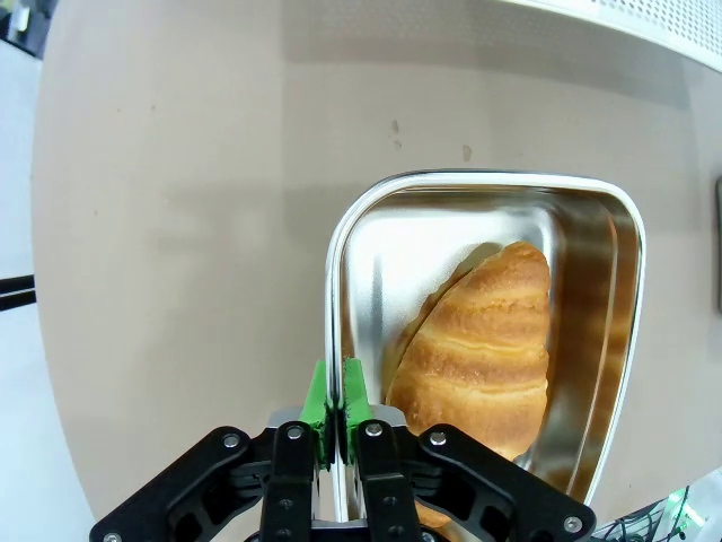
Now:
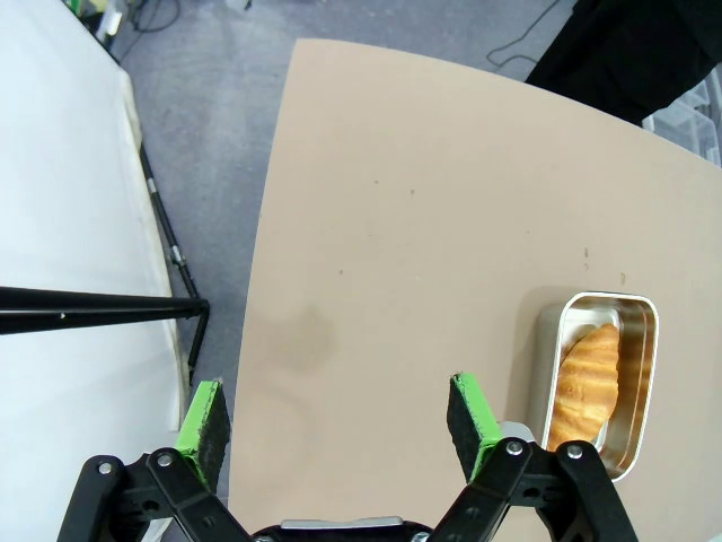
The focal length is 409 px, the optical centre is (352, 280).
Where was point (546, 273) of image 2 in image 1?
[333, 162]
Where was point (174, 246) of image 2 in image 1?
hidden
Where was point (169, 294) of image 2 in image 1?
hidden
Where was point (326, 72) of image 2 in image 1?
[77, 20]
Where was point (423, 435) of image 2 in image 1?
[213, 379]
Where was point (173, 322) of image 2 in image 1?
hidden
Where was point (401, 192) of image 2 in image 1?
[142, 113]
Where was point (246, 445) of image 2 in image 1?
[63, 402]
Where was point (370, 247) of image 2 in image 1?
[118, 181]
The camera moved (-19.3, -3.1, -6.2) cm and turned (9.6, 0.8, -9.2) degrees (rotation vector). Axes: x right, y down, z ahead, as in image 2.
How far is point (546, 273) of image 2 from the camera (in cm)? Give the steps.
Match in image 1: (333, 162)
Lens distortion: too large to triangulate
Estimated depth ≈ 36.2 cm
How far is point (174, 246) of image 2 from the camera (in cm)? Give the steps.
Match in image 1: hidden, so can't triangulate
Estimated depth ≈ 117.8 cm
